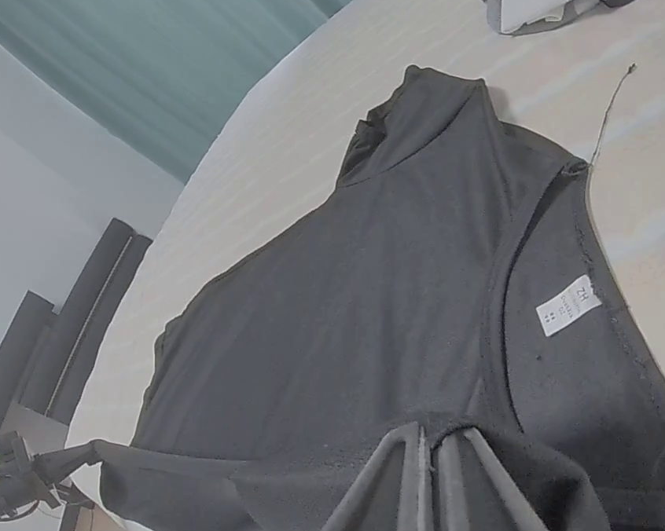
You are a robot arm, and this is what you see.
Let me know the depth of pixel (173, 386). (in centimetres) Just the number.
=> 51
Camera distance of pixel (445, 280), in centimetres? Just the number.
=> 25
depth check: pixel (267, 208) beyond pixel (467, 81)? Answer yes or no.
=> yes
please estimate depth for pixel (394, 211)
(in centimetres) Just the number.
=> 33
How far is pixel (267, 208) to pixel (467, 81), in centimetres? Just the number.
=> 34
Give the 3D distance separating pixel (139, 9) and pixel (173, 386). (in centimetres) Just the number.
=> 199
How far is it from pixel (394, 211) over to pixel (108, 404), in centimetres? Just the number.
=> 70
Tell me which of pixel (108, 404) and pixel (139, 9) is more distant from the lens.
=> pixel (139, 9)
